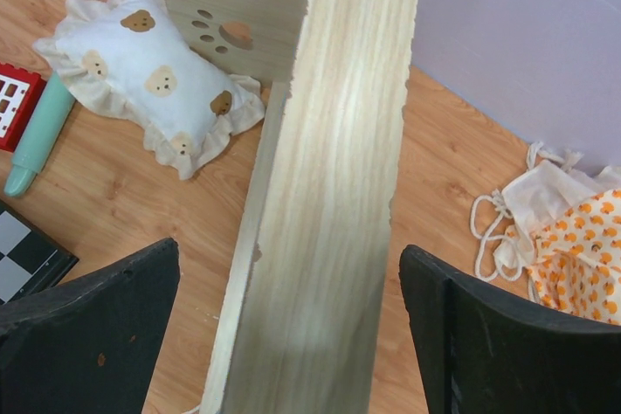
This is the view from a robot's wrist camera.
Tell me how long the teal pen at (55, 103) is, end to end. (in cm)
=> 14.5cm
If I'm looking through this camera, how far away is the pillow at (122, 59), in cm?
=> 44.5cm
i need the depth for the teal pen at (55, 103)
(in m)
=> 0.453m
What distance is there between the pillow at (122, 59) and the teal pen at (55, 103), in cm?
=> 10.0cm
